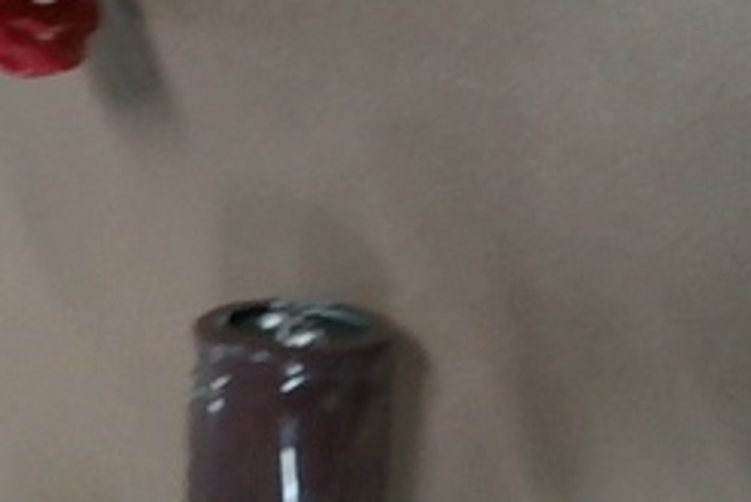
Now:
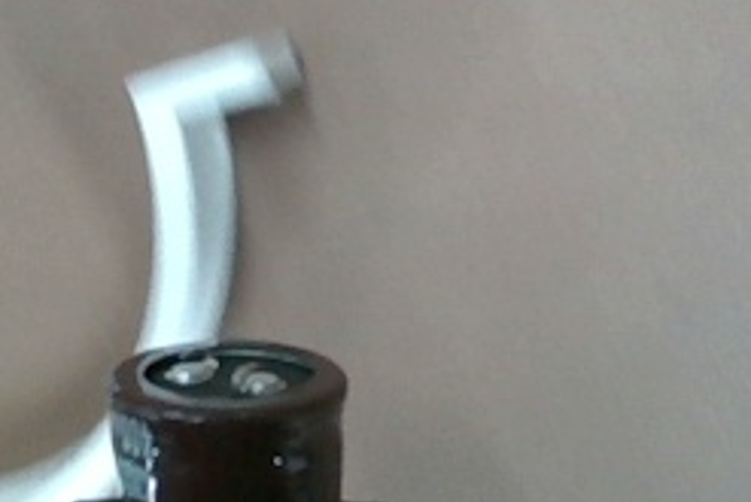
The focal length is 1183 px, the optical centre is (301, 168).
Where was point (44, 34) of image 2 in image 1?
[635, 500]
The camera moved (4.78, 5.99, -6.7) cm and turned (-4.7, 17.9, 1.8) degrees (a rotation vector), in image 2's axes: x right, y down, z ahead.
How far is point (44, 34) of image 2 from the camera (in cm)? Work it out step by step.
Match in image 1: (635, 500)
Lens distortion: small
Corrected for the turn = (635, 500) rotated by (4.7, -17.9, -1.8) degrees = (262, 382)
Disparity in y = 382 − 34 = 348 px
Pixels from centre = 382 − 168 = 214 px
Depth = (focal length × move down − pixels from centre × move ahead) / disparity = (1183 × 5.99 − 214 × (-6.7)) / 348 = (7086.17 − (-1433.8)) / 348 = 8519.97 / 348 = 24.5 cm
